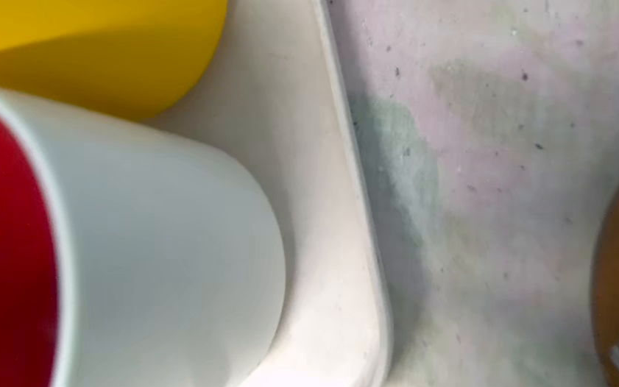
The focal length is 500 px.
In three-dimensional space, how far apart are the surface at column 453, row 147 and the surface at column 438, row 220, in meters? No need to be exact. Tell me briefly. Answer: 0.02 meters or so.
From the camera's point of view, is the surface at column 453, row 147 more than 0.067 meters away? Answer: Yes.
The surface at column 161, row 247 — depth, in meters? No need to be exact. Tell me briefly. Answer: 0.11 meters, roughly.
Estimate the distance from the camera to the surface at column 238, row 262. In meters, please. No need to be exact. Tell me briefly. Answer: Close to 0.14 meters.
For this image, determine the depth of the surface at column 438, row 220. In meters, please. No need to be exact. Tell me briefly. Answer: Roughly 0.15 meters from the viewpoint.
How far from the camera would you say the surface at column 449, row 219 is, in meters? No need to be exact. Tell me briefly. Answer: I'd say 0.15 meters.
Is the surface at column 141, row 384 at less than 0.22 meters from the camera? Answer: Yes.
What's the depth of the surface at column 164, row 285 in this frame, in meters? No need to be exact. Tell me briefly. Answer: It's 0.11 meters away.
